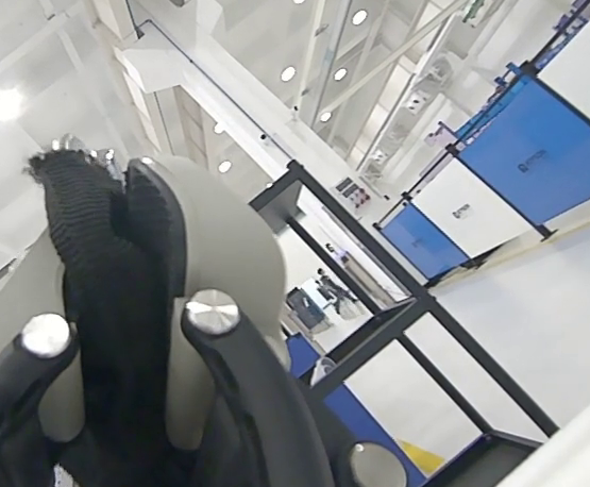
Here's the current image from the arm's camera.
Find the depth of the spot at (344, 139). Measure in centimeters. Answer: 686.2
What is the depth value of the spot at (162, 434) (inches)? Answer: 4.0
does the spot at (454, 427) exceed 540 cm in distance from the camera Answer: No
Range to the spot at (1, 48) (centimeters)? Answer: 404.4
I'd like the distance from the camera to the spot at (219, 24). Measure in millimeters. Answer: 5044
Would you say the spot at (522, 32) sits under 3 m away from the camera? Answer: No
